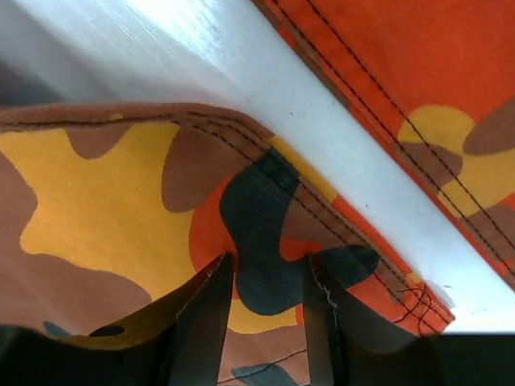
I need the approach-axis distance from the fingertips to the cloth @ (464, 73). Roughly 11 millimetres
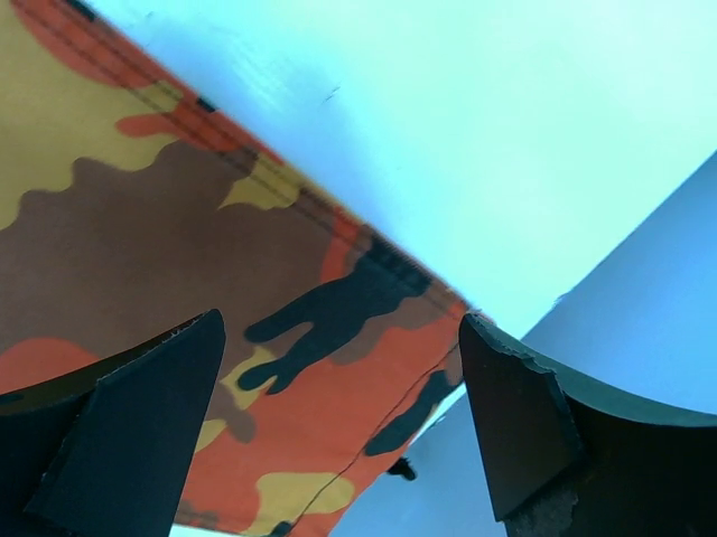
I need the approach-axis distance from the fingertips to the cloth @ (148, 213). Roughly 34 millimetres
